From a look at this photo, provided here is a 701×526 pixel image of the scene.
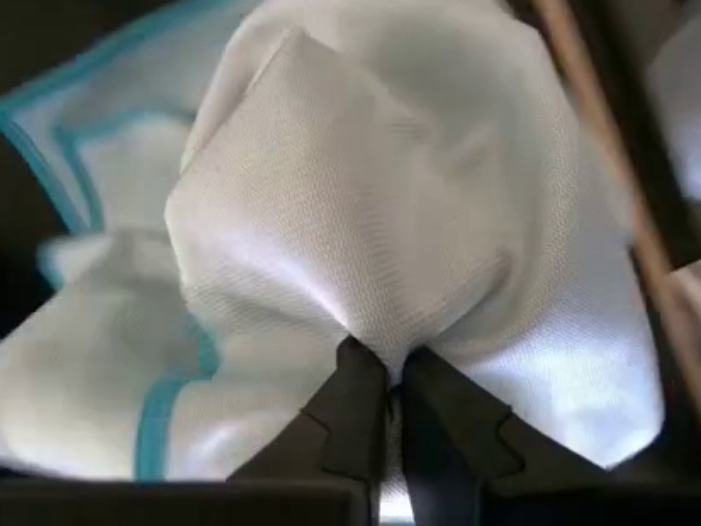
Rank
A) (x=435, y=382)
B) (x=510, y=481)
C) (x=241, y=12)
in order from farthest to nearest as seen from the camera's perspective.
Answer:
1. (x=241, y=12)
2. (x=435, y=382)
3. (x=510, y=481)

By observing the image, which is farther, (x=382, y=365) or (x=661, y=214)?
(x=661, y=214)

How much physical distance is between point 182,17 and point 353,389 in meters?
0.182

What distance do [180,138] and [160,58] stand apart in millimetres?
32

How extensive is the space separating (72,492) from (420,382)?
59 millimetres

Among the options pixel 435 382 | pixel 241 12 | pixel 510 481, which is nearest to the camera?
pixel 510 481

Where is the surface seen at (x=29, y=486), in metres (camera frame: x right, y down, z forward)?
(-0.021, 0.015, 0.035)

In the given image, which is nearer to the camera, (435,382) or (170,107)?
(435,382)

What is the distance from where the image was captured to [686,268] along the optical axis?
0.729 ft

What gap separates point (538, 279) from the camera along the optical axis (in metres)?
0.114

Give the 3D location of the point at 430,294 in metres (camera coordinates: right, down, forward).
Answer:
(0.015, 0.006, 0.105)

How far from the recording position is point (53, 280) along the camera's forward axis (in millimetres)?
222

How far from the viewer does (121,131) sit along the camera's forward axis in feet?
0.698

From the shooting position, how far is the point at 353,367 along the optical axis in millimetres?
91

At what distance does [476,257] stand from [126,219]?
156 mm

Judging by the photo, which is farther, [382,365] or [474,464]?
[382,365]

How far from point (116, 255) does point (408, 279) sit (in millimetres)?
142

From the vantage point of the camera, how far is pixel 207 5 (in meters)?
0.208

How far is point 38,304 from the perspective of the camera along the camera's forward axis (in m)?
0.224

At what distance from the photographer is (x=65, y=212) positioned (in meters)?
0.219

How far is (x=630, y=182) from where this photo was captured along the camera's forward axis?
21.9cm

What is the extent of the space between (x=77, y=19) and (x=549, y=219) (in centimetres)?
19.2

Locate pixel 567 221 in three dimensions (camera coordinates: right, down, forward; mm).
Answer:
(46, -9, 117)
